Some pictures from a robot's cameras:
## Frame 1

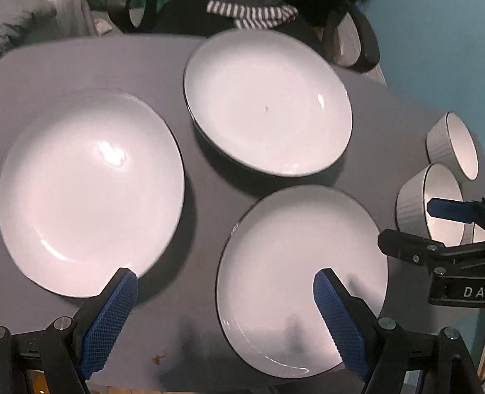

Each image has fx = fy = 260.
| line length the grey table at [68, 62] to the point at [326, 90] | 286 mm |
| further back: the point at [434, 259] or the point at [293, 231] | the point at [293, 231] |
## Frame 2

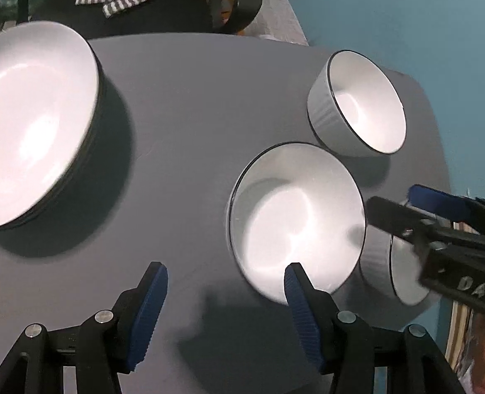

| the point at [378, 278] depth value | 211 mm |
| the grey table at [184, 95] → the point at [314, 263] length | 181 mm |
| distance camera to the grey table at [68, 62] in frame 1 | 205 mm |
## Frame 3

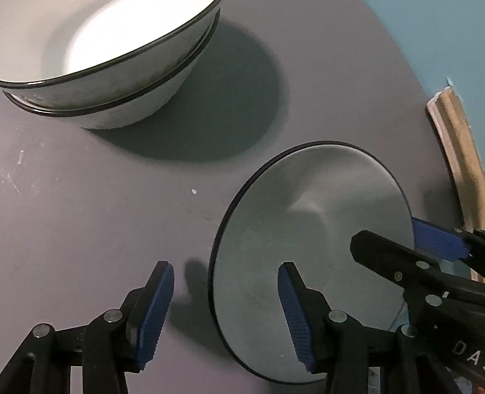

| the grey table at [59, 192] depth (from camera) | 128 mm |
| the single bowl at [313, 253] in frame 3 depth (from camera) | 148 mm |
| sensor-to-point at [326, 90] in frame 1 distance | 242 mm |
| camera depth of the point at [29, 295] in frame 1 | 155 mm |
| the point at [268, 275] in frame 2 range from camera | 202 mm |
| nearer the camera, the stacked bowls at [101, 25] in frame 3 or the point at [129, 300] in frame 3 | the point at [129, 300] in frame 3 |
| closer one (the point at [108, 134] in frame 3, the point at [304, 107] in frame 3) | the point at [108, 134] in frame 3 |
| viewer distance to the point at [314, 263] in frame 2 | 194 mm |
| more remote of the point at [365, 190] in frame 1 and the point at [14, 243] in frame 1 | the point at [365, 190] in frame 1 |
